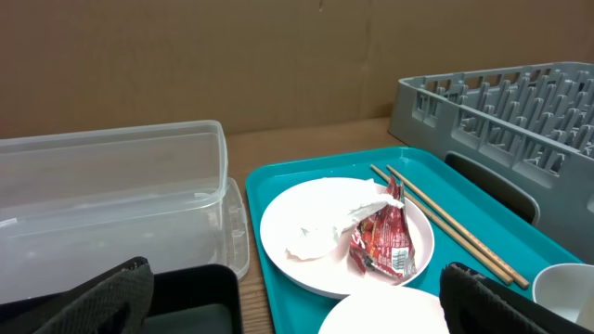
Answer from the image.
From where the picture was taken, the cardboard wall at pixel column 232, row 56 is about 539 mm away.
Point column 511, row 257 lies at roughly 317 mm from the camera.
Relative to the camera, point column 224, row 239 sits at a depth of 281 mm.
Of the pair point column 366, row 312 and the crumpled napkin at pixel column 319, row 231, the one farther out is the crumpled napkin at pixel column 319, row 231.
Comparing how far point column 122, row 164 and point column 163, row 255 are from the camera, the farther is point column 122, row 164.
Given point column 150, row 56 and point column 301, row 109, the farther one from the lens is point column 301, row 109.
The straight-line distance between the crumpled napkin at pixel column 319, row 231 and the cardboard wall at pixel column 232, row 56 is 388 mm.
The direct distance between point column 150, row 56 and point column 224, row 239 works out to 388 mm.
